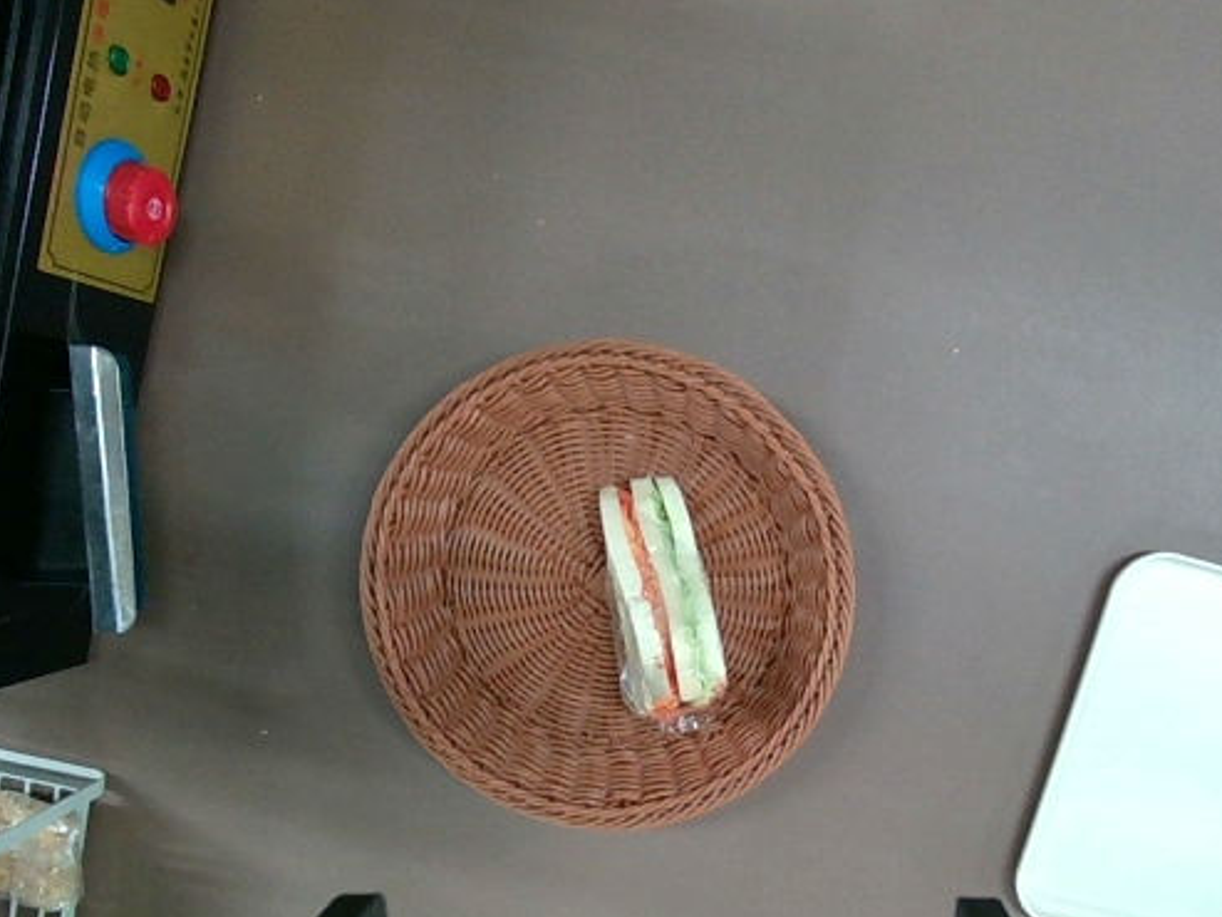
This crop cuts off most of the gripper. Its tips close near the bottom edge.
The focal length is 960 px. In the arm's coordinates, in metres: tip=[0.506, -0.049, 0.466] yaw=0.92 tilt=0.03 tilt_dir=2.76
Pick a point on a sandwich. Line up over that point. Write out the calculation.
Sandwich: pixel (660, 598)
Going straight down, the gripper lands at: (732, 585)
Offset right in the image ~ -0.040 m
Offset up in the image ~ 0.001 m
Image right, in the arm's axes = (cos(yaw), sin(yaw)) = (cos(0.92), sin(0.92)) = (0.606, 0.796)
Image up, in the arm's axes = (-sin(yaw), cos(yaw)) = (-0.796, 0.606)
Move = offset right * image right + offset up * image up = -0.040 * (0.606, 0.796) + 0.001 * (-0.796, 0.606) = (-0.025, -0.031) m
Target = tip + move = (0.506, -0.049) + (-0.025, -0.031) = (0.481, -0.080) m
Distance to move = sqrt((-0.025)**2 + (-0.031)**2) = 0.040 m
Lined up before moving (within 0.02 m)? 0.040 >= 0.02, so no
